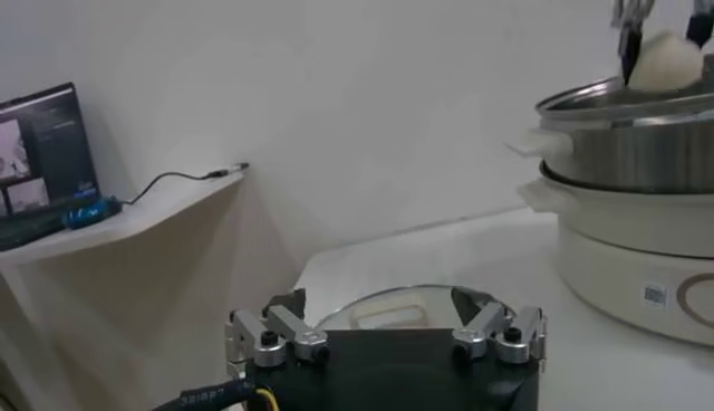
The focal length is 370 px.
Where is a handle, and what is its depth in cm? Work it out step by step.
Pixel: (547, 144)
Edge pixels: (511, 140), (572, 146)
Size in the image = sqrt((572 - 511)**2 + (146 - 140)**2) = 61 px
True size ~ 6.3 cm
Distance = focal length * true size / size in the image = 370 * 6.3 / 61 = 38.2 cm
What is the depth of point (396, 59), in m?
0.680
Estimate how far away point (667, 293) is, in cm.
31.2
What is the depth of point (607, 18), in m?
0.623
